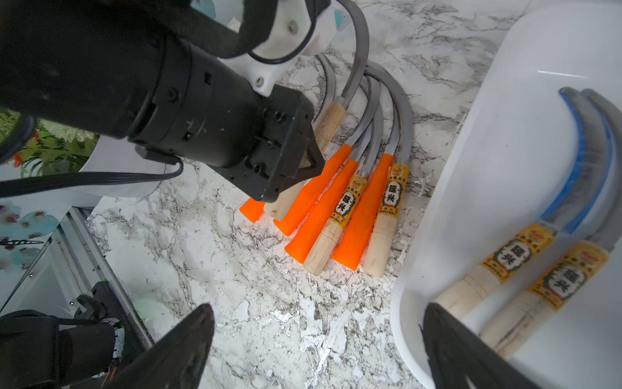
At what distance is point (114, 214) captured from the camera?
1.398 feet

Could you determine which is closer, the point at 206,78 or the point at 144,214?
the point at 206,78

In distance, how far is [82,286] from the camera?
392 millimetres

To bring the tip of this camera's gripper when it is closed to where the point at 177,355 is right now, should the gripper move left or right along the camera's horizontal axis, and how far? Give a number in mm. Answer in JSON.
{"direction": "left", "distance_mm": 46}

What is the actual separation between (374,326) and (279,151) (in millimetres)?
217

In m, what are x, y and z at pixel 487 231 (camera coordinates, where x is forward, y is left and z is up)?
(0.235, -0.189, -0.039)

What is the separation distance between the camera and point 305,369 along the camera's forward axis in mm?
251

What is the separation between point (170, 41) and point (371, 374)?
302 millimetres

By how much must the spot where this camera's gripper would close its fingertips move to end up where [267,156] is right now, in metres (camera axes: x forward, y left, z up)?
(0.036, 0.028, 0.071)

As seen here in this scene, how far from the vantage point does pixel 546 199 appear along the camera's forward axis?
0.225 meters

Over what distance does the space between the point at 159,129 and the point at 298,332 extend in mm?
256

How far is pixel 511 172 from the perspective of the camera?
0.794ft

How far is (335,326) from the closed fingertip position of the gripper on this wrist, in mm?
188

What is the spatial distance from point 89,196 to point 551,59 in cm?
78.8

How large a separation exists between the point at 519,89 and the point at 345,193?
240 millimetres

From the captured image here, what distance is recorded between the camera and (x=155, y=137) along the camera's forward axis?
0.096 m

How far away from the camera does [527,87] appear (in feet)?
0.857

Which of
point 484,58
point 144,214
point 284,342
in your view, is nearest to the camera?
point 284,342

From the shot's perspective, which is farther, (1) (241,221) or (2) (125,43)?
(1) (241,221)

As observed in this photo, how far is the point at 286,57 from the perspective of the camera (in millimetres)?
129

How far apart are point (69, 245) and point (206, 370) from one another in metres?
0.398

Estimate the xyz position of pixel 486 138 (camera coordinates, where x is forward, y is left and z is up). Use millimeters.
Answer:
(261, -209, 61)

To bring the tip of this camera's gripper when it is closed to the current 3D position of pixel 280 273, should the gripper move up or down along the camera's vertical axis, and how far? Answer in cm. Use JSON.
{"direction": "down", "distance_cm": 5.0}

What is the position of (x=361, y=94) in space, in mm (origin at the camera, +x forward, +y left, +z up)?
(332, -75, 140)

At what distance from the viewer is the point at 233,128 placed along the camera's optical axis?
120mm

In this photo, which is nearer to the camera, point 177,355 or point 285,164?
point 177,355

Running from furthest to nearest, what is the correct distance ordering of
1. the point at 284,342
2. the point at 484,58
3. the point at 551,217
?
the point at 484,58
the point at 284,342
the point at 551,217
